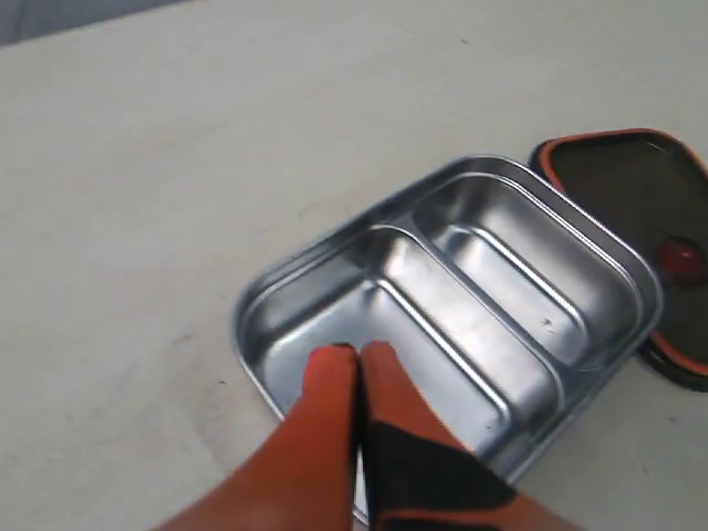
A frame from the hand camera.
- Determine whether the dark lid near (643,210) is positioned at a distance of less than 1000 millimeters from the camera.
- Yes
- Say the depth of the steel lunch box near (464,287).
- ~310 millimeters
- Give me the range from the camera to the spot at pixel (154,49).
- ~479 millimeters
- Which one's nearer, the spot at pixel (419,435) or the spot at pixel (597,346)?
- The spot at pixel (419,435)
